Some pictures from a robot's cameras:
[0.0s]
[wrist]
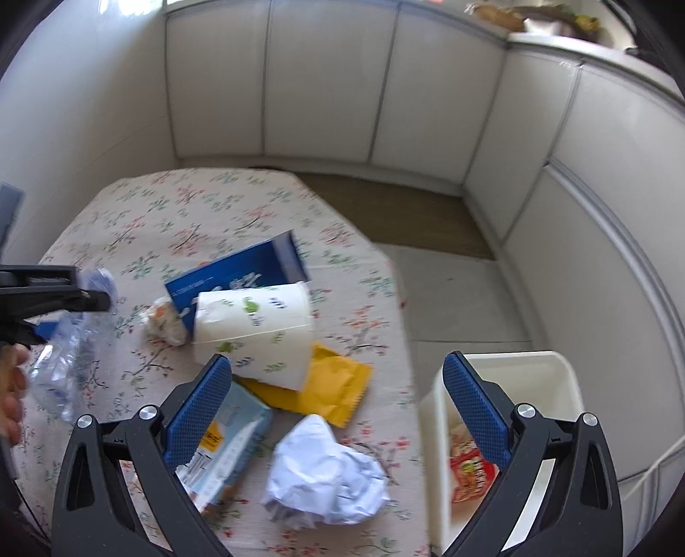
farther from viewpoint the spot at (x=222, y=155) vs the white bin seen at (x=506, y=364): spot at (x=222, y=155)
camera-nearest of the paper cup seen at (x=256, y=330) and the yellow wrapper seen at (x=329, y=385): paper cup
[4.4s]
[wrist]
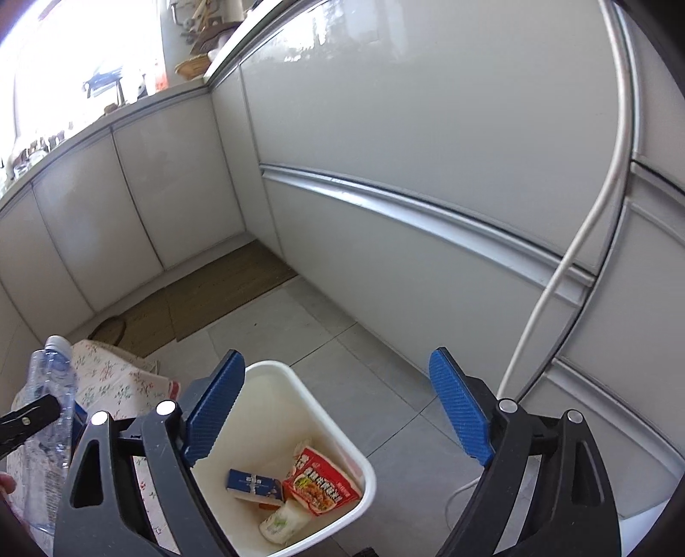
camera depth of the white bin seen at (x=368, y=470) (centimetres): 19.9
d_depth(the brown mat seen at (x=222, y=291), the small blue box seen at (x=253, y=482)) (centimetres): 57.3
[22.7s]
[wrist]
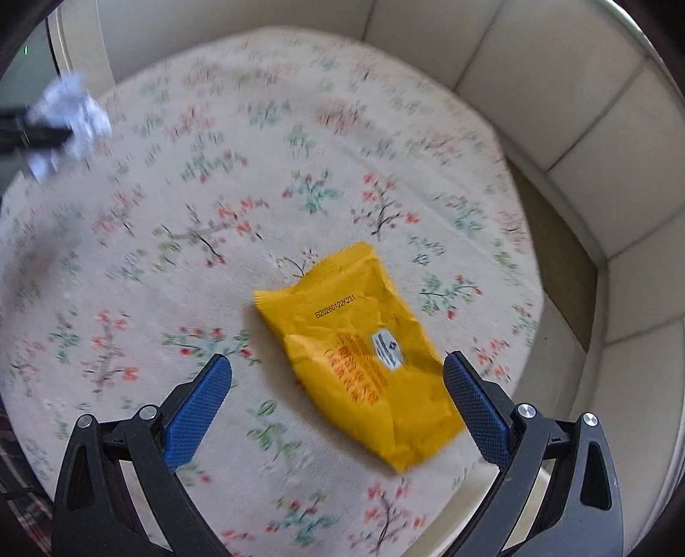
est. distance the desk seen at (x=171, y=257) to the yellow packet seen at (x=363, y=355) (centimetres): 13.3
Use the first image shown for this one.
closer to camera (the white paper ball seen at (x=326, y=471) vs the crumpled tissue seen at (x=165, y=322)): white paper ball
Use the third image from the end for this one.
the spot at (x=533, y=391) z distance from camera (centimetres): 27.4
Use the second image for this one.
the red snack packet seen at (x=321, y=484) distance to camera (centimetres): 32.7
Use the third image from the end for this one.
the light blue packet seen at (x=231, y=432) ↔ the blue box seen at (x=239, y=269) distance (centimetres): 13.2
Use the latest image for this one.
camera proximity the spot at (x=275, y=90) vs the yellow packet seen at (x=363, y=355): yellow packet seen at (x=363, y=355)
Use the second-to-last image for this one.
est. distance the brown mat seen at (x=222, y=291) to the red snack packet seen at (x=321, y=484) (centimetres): 75.8
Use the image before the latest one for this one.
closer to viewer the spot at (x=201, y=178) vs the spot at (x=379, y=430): spot at (x=379, y=430)
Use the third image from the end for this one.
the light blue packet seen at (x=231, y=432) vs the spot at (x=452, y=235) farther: spot at (x=452, y=235)
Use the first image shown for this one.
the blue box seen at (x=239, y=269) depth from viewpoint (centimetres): 21.6
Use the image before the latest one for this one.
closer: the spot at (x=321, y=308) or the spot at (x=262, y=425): spot at (x=262, y=425)
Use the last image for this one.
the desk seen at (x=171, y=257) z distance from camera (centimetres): 14.4
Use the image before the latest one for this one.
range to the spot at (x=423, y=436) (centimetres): 44.3
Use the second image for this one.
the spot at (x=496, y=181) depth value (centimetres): 20.0
